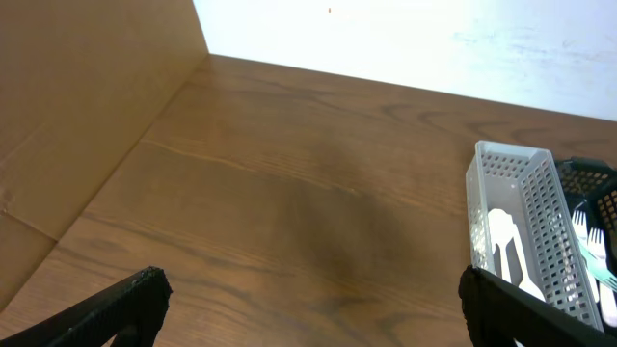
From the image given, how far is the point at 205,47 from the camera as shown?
87.4cm

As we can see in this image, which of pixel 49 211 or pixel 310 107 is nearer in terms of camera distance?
pixel 49 211

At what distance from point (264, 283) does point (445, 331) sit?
0.947 feet

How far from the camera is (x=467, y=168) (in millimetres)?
638

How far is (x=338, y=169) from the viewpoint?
64.7 centimetres

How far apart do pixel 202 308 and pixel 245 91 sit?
0.52 m

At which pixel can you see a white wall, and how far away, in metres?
(434, 39), 0.671 metres

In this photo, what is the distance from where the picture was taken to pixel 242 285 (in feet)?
1.69

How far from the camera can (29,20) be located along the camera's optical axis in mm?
451

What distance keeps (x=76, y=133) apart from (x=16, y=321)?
31.8cm

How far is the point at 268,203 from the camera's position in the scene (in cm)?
60.5

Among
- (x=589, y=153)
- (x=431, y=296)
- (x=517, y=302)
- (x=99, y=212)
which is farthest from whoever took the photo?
(x=589, y=153)

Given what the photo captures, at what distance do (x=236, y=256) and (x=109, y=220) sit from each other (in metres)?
0.27

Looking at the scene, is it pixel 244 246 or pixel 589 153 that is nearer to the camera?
pixel 244 246

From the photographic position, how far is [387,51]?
728 millimetres

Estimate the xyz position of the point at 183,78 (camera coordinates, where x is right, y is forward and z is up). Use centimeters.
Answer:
(-33.1, 81.5, 24.9)

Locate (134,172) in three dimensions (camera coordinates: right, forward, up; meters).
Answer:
(-0.373, 0.660, 0.004)

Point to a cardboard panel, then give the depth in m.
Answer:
(87, 115), 0.574 m

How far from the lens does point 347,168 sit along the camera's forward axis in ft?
2.13
